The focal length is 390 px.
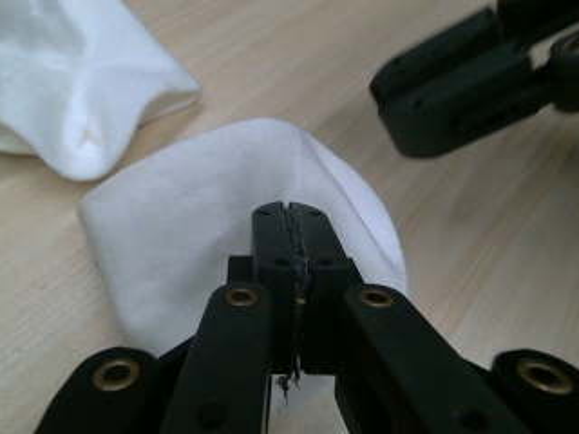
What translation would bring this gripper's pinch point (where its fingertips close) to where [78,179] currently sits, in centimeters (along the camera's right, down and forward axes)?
(-7.1, -1.9, 1.4)

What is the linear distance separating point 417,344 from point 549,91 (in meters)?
0.081

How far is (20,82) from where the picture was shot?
5.10 inches

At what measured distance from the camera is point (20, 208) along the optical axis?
12.7cm

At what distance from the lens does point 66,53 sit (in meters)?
0.145

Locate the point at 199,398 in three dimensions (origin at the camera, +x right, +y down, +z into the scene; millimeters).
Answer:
(-11, 22, 47)

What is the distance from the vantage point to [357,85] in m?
0.194

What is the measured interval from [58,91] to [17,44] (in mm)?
25

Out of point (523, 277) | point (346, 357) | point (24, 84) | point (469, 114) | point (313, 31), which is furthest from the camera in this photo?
point (313, 31)

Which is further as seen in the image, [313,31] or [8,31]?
[313,31]

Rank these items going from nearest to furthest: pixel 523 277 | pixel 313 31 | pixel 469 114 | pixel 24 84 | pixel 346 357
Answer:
pixel 346 357, pixel 469 114, pixel 24 84, pixel 523 277, pixel 313 31

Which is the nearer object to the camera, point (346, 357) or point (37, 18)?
point (346, 357)

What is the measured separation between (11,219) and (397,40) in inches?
8.02

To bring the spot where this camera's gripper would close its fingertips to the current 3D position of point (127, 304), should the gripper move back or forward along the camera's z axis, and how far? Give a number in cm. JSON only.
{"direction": "back", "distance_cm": 1.9}

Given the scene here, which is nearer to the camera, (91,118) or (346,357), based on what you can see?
(346,357)

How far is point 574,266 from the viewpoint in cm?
16.7

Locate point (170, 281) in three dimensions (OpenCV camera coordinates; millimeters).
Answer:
(-30, 16, 96)

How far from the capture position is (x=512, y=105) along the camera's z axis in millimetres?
107

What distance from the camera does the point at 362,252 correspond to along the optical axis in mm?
107

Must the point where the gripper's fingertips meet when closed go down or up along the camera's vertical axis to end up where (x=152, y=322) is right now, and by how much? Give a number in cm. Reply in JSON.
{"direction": "down", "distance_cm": 2.0}

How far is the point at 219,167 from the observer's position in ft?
0.333

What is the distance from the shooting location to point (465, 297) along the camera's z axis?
149mm

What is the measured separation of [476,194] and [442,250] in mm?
35

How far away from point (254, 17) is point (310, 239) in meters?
0.164

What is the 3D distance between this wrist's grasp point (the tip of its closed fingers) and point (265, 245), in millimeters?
31

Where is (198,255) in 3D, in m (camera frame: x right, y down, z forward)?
(-0.023, 0.010, 0.097)

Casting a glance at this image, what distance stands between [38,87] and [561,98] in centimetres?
16.1
